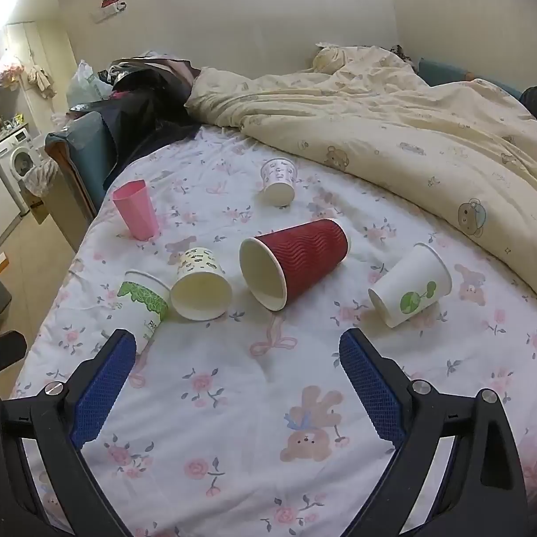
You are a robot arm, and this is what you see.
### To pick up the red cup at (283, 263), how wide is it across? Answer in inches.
2.9

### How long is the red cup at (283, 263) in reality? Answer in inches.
5.4

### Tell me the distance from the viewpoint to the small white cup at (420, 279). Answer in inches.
9.1

